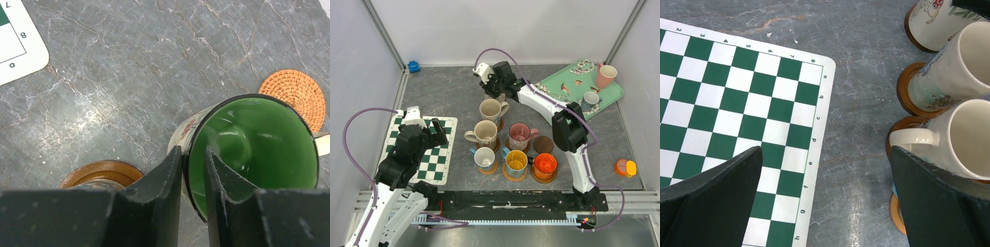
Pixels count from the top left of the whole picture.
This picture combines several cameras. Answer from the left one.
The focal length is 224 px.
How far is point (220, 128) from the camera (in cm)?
21.3
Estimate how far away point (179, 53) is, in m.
0.273
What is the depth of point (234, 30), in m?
0.287
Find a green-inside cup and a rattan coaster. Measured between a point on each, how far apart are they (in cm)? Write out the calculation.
Green-inside cup: at (258, 144), depth ≈ 20.1 cm
Rattan coaster: at (293, 96), depth ≈ 29.0 cm
Offset across the image ≈ 8.9 cm
Depth offset = 29.0 − 20.1 = 8.9 cm
Total distance = √(offset across the image² + depth offset²) = √(8.9² + 8.9²) = 12.6 cm
